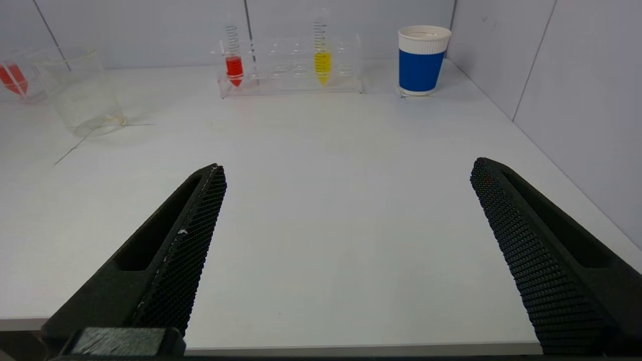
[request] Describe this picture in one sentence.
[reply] Two black gripper fingers are open over a white table, with a paper cup, a clear rack of tubes and a clear plastic cup toward the back.
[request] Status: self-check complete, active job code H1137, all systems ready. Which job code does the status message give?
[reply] The active job code is H1137.
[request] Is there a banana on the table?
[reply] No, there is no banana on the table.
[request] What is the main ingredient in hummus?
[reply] Chickpeas
[request] Which of these is closer to the viewer: the yellow tube at [323, 60] or point [618, 93]?
[reply] point [618, 93]
[request] Hey, which is nearer the camera, the red tube at [233, 61] or point [180, 159]?
[reply] point [180, 159]
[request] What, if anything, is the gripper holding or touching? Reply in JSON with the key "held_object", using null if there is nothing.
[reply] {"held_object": null}
